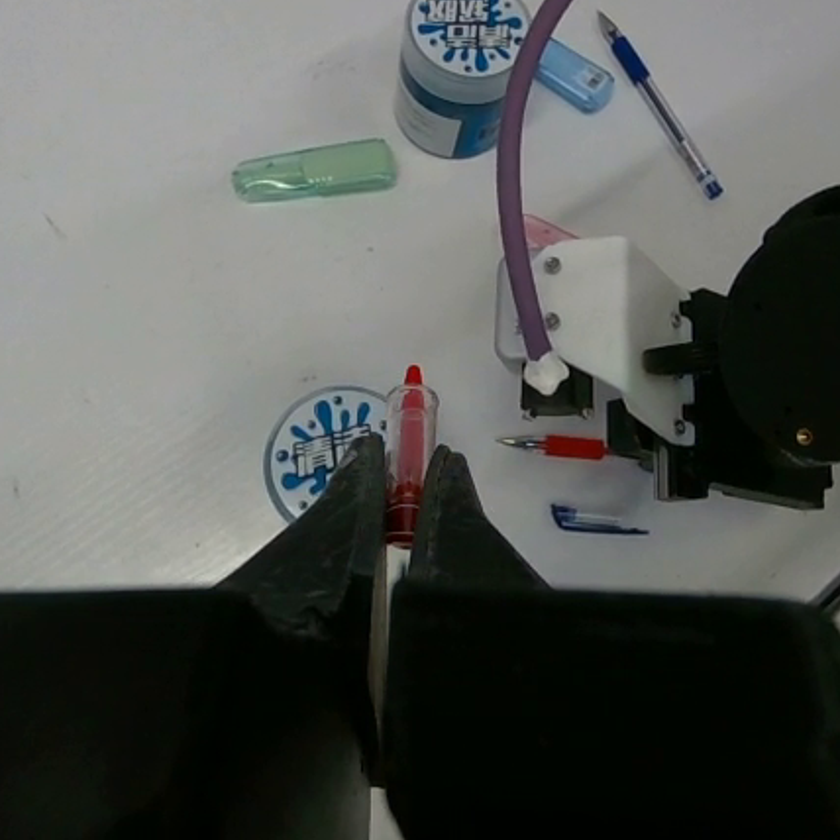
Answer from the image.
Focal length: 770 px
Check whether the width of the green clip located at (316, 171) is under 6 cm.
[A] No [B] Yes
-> [B]
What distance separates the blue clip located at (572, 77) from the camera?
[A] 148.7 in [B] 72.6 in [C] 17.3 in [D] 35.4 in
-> [C]
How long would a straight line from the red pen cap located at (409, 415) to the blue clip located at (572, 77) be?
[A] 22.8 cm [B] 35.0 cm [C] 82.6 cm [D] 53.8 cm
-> [B]
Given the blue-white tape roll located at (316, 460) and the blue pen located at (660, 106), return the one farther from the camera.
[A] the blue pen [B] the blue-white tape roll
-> [A]
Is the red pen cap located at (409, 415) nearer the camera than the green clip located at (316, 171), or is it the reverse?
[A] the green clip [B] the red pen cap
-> [B]
